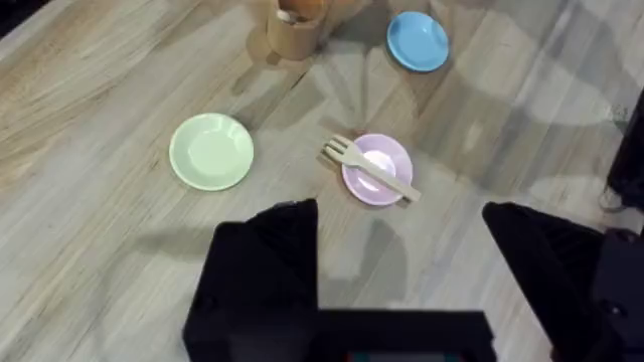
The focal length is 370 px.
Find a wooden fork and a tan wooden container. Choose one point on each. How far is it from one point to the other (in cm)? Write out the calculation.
Wooden fork: pixel (343, 151), depth: about 38.0 cm
Tan wooden container: pixel (294, 38), depth: about 37.4 cm
Offset in the image plane: about 12.5 cm
Depth offset = 38.0 - 37.4 = 0.6 cm
Straight-line distance = sqrt(offset in the image plane^2 + depth offset^2) = sqrt(12.5^2 + 0.6^2) = 12.5 cm
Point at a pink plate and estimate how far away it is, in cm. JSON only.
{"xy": [383, 151], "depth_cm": 40.0}
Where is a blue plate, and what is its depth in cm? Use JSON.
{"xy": [417, 36], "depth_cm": 44.6}
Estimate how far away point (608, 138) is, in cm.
48.3
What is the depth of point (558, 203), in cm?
44.3
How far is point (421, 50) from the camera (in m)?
0.442
